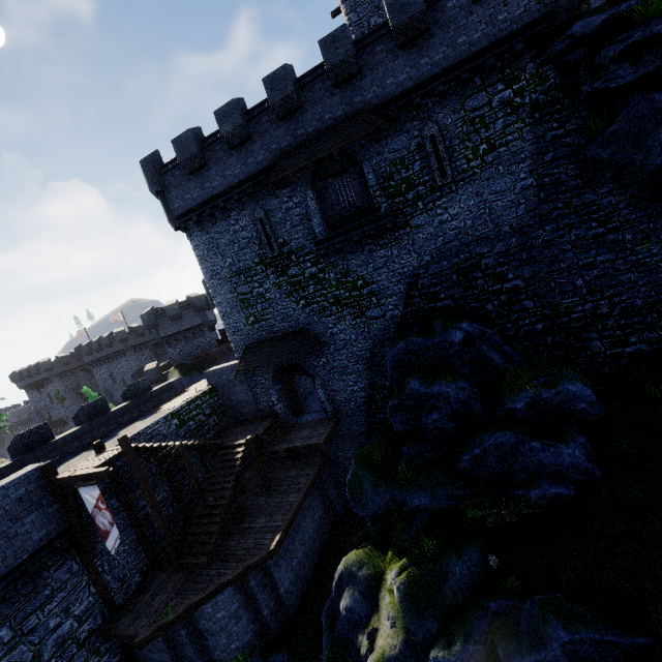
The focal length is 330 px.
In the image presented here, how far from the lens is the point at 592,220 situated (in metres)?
13.2

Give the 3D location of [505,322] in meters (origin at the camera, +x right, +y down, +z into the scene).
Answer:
(7.78, -0.39, 14.77)

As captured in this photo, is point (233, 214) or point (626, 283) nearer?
point (626, 283)

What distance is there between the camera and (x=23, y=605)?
11.3 meters

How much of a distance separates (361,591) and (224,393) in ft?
44.8

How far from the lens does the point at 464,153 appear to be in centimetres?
1442

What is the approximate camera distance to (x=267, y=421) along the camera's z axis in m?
20.0

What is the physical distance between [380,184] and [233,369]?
1386 cm

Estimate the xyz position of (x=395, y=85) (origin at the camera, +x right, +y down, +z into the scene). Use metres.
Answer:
(2.79, -10.59, 14.27)

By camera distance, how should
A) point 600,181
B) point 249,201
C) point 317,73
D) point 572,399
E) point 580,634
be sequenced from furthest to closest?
1. point 249,201
2. point 317,73
3. point 600,181
4. point 572,399
5. point 580,634

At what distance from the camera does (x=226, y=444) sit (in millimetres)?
18672

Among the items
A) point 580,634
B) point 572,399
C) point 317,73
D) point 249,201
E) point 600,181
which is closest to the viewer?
point 580,634

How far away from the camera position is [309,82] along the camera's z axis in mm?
15289

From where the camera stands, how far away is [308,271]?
1803cm

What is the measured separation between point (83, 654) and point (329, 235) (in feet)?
64.6

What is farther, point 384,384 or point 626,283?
point 384,384

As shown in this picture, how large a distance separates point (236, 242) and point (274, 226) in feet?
8.63

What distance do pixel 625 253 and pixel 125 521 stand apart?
938 inches

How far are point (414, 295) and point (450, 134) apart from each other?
714cm

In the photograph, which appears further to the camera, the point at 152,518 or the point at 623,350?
the point at 152,518

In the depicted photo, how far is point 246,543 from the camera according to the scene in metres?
14.9

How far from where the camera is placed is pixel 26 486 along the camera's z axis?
1184cm

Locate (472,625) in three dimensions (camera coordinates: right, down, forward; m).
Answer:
(4.46, 9.29, 10.45)
